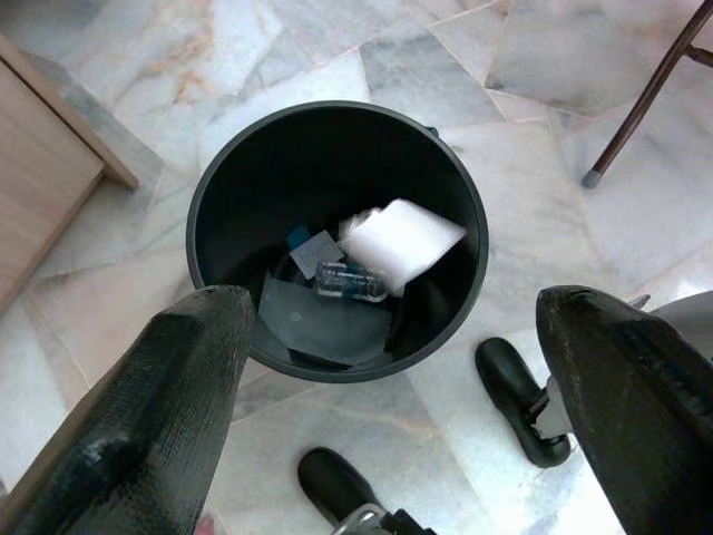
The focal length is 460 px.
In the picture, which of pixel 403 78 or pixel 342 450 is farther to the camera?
pixel 403 78

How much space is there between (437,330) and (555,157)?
507 mm

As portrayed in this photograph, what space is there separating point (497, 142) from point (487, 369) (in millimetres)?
390

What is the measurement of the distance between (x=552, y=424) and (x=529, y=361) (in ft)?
0.401

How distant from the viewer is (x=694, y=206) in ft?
2.529

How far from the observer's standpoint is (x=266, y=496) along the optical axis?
60.7 cm

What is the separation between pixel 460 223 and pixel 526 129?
0.420 meters

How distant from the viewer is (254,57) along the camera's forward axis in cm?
81.6

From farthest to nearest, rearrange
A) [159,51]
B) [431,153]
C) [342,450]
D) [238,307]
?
[159,51], [342,450], [431,153], [238,307]

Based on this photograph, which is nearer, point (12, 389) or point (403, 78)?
point (12, 389)

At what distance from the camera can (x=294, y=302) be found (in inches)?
26.14

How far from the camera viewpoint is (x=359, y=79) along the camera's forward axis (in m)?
0.811

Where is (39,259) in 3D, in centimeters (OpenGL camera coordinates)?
(-46.2, 0.7, -64.9)

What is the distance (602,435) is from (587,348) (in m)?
0.015

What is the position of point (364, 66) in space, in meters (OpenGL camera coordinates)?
(0.006, 0.358, -0.820)

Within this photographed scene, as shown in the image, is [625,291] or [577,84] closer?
[625,291]

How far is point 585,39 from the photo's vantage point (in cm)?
86.4

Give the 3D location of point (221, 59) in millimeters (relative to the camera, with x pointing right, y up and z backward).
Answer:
(-251, 367, -812)

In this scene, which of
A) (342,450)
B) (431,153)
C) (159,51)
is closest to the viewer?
(431,153)

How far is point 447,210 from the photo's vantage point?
1.622 feet

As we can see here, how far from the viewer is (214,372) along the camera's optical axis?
7.7 centimetres

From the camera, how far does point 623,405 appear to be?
0.071 metres

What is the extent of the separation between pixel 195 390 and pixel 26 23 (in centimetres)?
106.0
